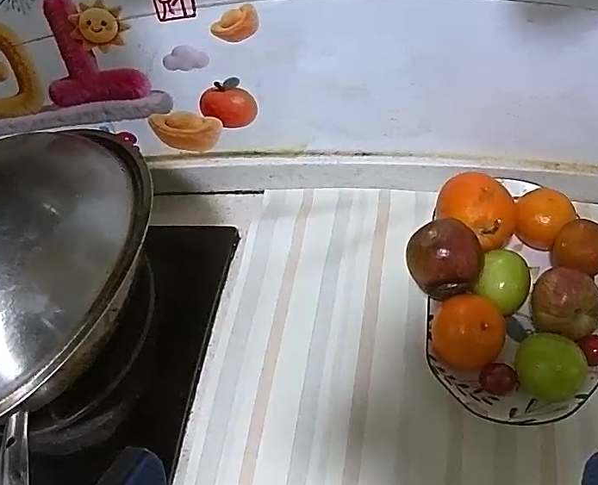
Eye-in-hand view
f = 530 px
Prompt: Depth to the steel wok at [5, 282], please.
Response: 0.343 meters

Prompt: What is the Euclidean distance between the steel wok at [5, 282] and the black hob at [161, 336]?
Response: 0.189 meters

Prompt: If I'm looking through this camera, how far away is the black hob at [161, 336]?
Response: 0.502 meters

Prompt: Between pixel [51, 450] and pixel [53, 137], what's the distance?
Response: 0.289 meters

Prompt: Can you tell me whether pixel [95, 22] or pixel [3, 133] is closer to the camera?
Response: Pixel [95, 22]

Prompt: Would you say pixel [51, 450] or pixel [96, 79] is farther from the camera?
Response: Pixel [96, 79]

